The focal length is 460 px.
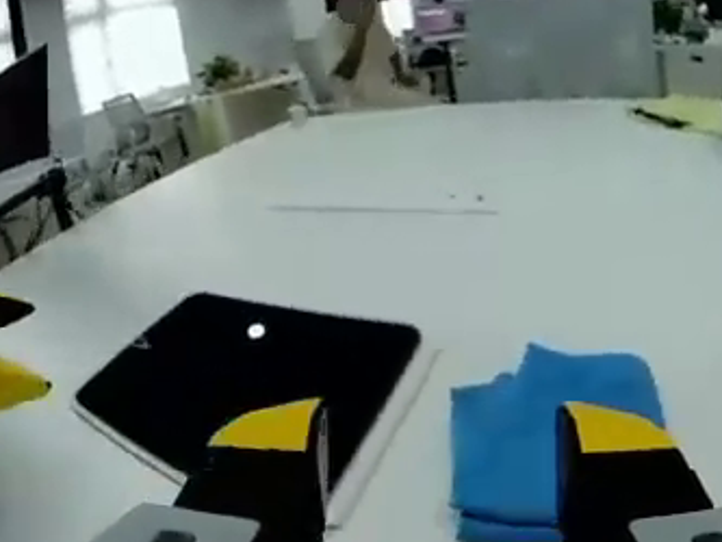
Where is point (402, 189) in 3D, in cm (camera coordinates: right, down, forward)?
(4.9, -9.8, 54.4)

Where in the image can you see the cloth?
(551, 432)

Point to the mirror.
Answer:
(252,371)

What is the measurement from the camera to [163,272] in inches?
18.61

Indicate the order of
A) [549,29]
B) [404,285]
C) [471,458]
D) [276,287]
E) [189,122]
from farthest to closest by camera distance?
[189,122], [549,29], [276,287], [404,285], [471,458]

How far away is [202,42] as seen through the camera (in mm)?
4947

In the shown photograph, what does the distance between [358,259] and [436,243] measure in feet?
0.234

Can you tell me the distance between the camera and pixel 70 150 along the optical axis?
385.4cm

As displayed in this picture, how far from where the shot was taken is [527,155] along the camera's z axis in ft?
1.849

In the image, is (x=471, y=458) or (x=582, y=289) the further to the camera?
(x=582, y=289)

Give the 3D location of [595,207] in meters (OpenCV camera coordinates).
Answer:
(0.225, -0.058, 0.399)

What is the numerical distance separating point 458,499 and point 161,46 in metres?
5.641

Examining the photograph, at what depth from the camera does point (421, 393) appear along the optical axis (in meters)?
0.254

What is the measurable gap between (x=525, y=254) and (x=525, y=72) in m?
0.754

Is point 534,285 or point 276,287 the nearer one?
point 534,285

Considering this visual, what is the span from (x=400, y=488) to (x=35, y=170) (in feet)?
2.894

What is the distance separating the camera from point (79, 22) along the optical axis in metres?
3.657

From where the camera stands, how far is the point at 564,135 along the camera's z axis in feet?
2.004

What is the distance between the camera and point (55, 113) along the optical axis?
366.0cm
